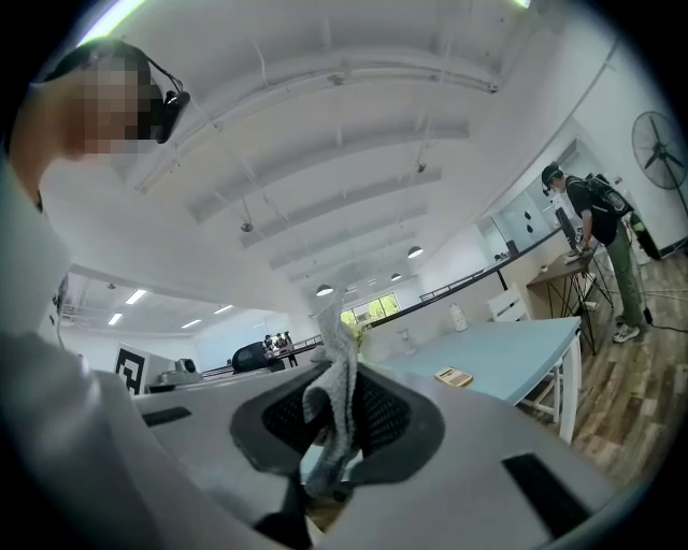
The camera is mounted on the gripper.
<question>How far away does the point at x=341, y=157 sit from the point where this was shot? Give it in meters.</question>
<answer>2.21 meters</answer>
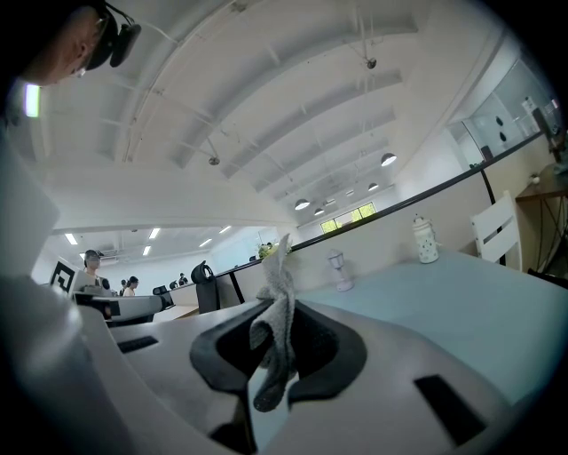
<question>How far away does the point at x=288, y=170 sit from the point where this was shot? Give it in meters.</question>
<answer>4.17 meters</answer>
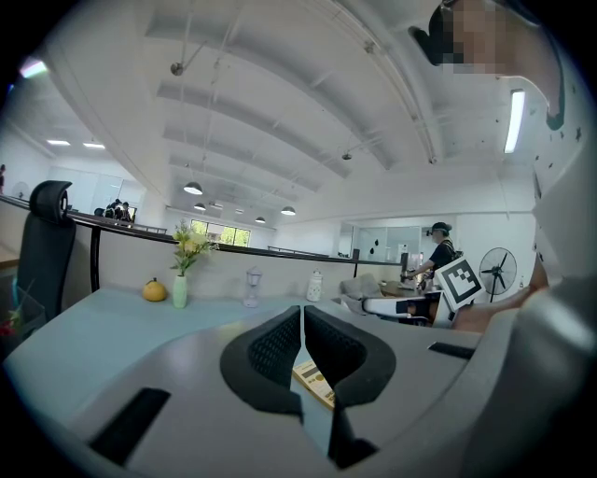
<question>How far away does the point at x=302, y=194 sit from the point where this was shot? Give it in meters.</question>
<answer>5.73 meters</answer>
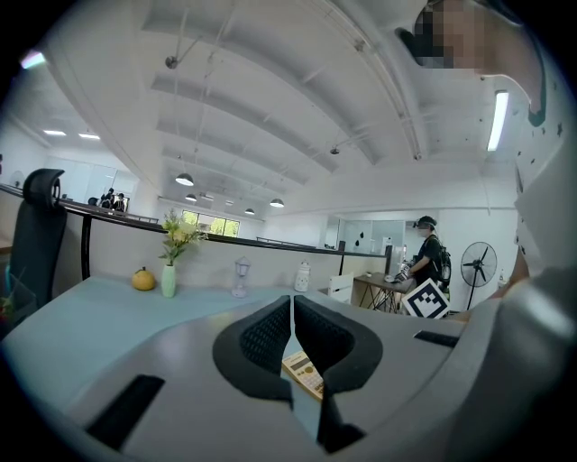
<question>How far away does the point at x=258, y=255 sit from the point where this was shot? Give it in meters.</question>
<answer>0.75 meters</answer>
